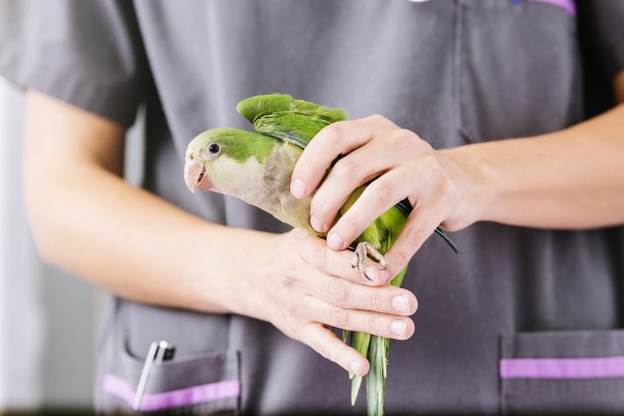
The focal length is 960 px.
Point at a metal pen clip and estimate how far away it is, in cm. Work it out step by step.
Location: (152, 358)
Opposite edges: (132, 407), (165, 341)
Apparent size = √((165 - 132)² + (407 - 341)²) = 74 px
Physical size ≈ 4.3 cm
Distance = focal length × physical size / apparent size = 960 × 4.3 / 74 = 55.8 cm
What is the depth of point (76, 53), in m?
0.555
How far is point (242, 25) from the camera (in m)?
0.490
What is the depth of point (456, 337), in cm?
52.9
